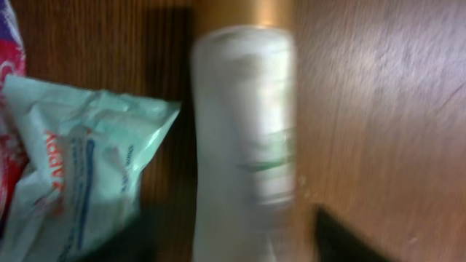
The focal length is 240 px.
What side-to-side motion aligns the claw with the packet seen at 92,132? [centimetres] No need to be exact. Spell it out.
Answer: left by seven centimetres
Which direction along the image's vertical axis must the gripper shift to point at the packet seen at 92,132?
Answer: up
What forward distance along the gripper's axis separates the fingertips from the packet seen at 92,132? [centimetres] No need to be exact. Spell it out.
Answer: three centimetres
